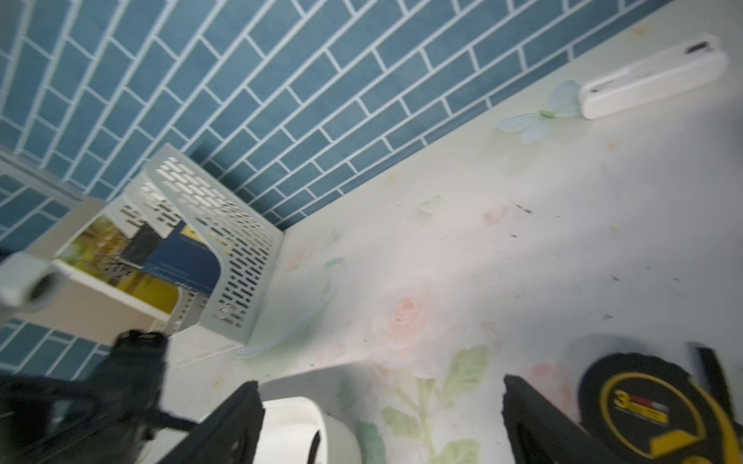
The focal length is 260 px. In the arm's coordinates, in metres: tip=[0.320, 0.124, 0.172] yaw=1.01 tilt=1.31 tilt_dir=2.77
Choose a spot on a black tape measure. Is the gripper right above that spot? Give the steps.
Black tape measure: pixel (659, 421)
Spot straight below the gripper: (506, 457)
Gap right in the picture ≈ 0.089 m
Gap up in the picture ≈ 0.004 m
Picture right, in the arm's axes = (cos(yaw), sin(yaw)) = (cos(1.01), sin(1.01)) = (0.532, 0.847)
Picture up, in the arm's axes = (-sin(yaw), cos(yaw)) = (-0.847, 0.532)
Move = gap right × picture right + gap up × picture up = 0.089 × (0.532, 0.847) + 0.004 × (-0.847, 0.532) = (0.044, 0.078) m
Goal = tip + move = (0.320, 0.124) + (0.044, 0.078) = (0.364, 0.202) m
Distance to move = √(0.044² + 0.078²) = 0.090 m
Lined up (within 0.02 m)? 0.090 ≥ 0.02, so no
